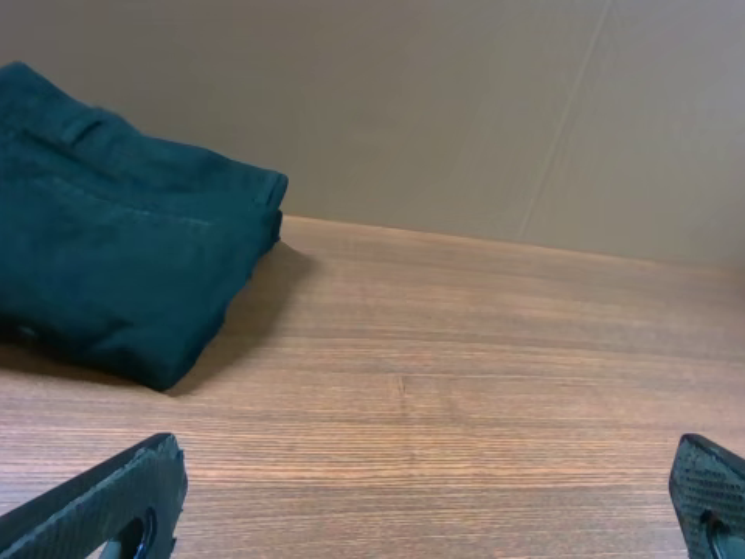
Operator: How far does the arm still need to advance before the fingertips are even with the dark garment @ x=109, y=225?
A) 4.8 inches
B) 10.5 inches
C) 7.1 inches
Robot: B) 10.5 inches
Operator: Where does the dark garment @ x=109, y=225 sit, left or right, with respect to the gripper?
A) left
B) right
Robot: A) left
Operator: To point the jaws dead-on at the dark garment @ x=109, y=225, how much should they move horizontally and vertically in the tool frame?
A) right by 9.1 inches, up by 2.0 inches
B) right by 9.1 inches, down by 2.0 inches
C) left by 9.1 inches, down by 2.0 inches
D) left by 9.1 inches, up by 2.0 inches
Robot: C) left by 9.1 inches, down by 2.0 inches
